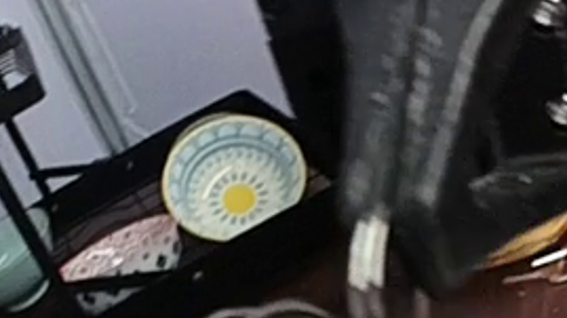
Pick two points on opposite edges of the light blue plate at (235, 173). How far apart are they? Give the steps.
Real size ≈ 12.4 cm
Edge pixels: (167, 207), (291, 139)
Apparent size = √((291 − 167)² + (207 − 139)²) = 141 px
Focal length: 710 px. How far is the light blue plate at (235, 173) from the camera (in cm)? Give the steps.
Distance = focal length × real size / apparent size = 710 × 12.4 / 141 = 62.4 cm
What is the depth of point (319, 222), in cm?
56.2
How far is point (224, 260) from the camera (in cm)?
53.7
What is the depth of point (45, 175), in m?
0.713
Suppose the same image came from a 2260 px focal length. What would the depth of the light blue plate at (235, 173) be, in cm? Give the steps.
Distance = focal length × real size / apparent size = 2260 × 12.4 / 141 = 198.8 cm
